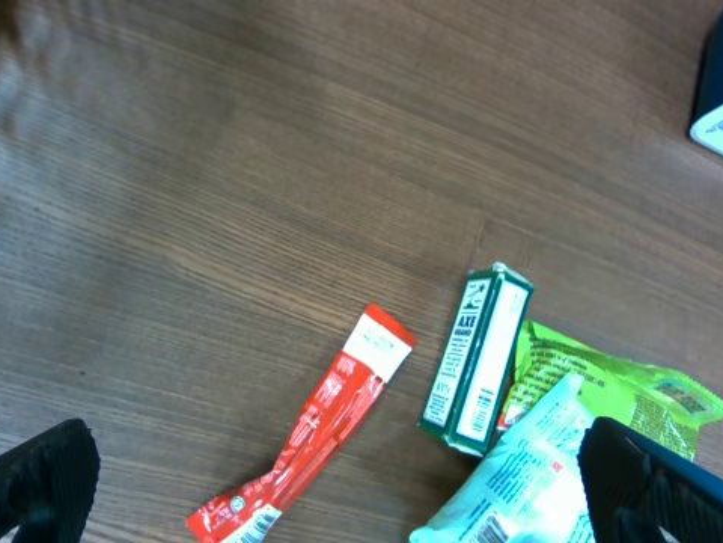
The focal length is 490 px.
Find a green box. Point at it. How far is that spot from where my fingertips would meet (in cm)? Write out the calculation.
Where the fingertips would meet: pixel (336, 446), depth ≈ 9.5 cm
Green box: pixel (476, 370), depth ≈ 25.2 cm
Forward = object depth - fingertip depth = 25.2 - 9.5 = 15.7 cm
Right of the fingertips ≈ 7.1 cm
Down from the fingertips ≈ 1.6 cm
Straight-line distance = √(forward² + right² + down²) = √(15.7² + 7.1² + 1.6²) = 17.3 cm
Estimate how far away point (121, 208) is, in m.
0.25
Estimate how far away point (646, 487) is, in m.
0.07
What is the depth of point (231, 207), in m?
0.26
